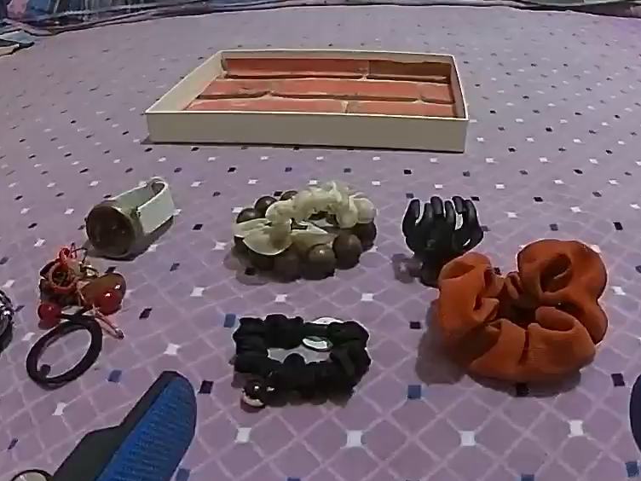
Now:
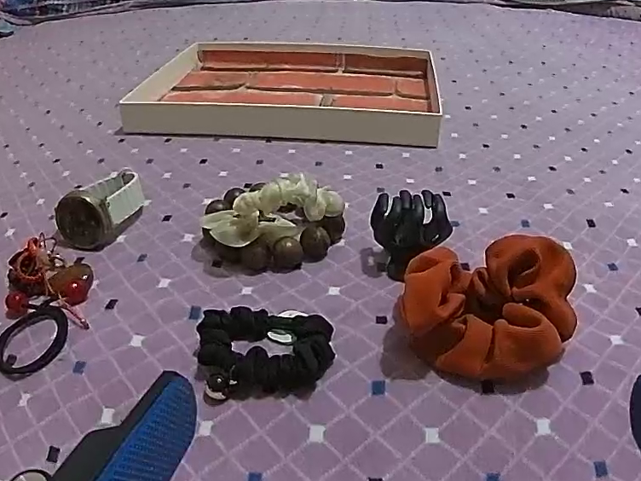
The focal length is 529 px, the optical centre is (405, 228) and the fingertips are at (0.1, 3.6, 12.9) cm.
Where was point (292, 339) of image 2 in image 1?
[328, 345]
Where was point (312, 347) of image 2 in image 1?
[349, 353]
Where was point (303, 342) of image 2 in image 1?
[340, 348]
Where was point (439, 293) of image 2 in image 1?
[473, 298]
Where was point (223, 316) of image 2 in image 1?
[259, 324]
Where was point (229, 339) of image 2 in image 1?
[266, 346]
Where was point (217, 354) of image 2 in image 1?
[254, 361]
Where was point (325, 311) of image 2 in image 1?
[360, 317]
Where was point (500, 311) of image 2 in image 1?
[533, 315]
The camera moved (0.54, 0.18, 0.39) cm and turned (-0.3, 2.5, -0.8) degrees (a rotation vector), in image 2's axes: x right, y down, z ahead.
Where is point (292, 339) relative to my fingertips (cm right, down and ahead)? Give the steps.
Same point in image 1: (328, 345)
Lens distortion: too large to triangulate
Estimated depth: about 26.5 cm
Right of the camera: about -5.9 cm
Down from the camera: about 5.8 cm
Offset = (right, down, depth) - fingertips = (-5.9, 5.8, 26.5) - (0.1, 3.6, 12.9) = (-6.0, 2.2, 13.6) cm
Would the fingertips close on that exact spot? no
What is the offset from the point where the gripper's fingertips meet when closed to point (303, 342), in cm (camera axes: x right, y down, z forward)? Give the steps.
Same point in image 1: (340, 348)
Lens distortion: too large to triangulate
Estimated depth: about 24.3 cm
Right of the camera: about -4.8 cm
Down from the camera: about 5.4 cm
Offset = (right, down, depth) - fingertips = (-4.8, 5.4, 24.3) - (0.1, 3.6, 12.9) = (-4.9, 1.8, 11.4) cm
Would the fingertips close on that exact spot? no
